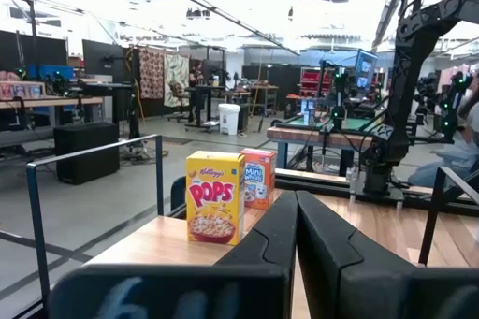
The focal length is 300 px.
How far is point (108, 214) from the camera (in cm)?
254.5
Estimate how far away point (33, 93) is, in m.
2.949
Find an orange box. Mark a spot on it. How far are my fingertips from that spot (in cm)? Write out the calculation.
Where the fingertips would meet: at (298, 206), depth ≈ 11.0 cm
Orange box: at (261, 159), depth ≈ 64.2 cm
Forward = object depth - fingertip depth = 64.2 - 11.0 = 53.2 cm
Right of the fingertips ≈ -2.9 cm
Down from the fingertips ≈ -0.6 cm
Distance = √(forward² + right² + down²) = √(53.2² + (-2.9)² + (-0.6)²) = 53.3 cm
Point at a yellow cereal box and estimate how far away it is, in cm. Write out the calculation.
Position in the image: (215, 168)
Edges: (186, 197), (243, 198)
Span in the image = √((243 - 186)² + (198 - 197)²) = 57 px
Physical span ≈ 7.8 cm
Distance from the camera = focal length × physical span / span in the image = 300 × 7.8 / 57 = 41.1 cm
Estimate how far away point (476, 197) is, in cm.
25.8
